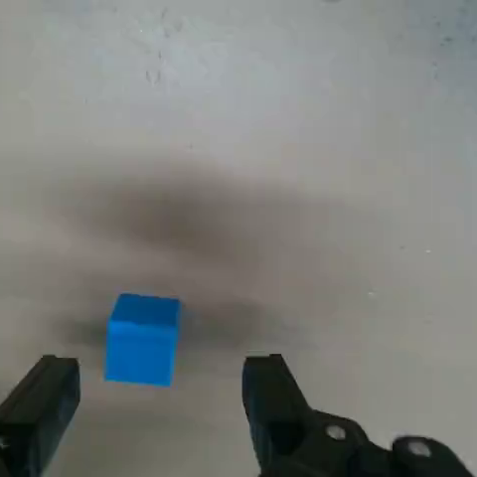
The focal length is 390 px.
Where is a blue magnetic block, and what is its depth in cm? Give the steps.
Position in the image: (143, 337)
Opposite edges: (137, 384), (146, 296)
Size in the image = √((146 - 137)² + (384 - 296)²) = 88 px
Real size ≈ 4.6 cm
Depth = focal length × real size / size in the image = 390 × 4.6 / 88 = 20.4 cm
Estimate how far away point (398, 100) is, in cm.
19.1
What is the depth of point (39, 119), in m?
0.193
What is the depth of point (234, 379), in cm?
23.3
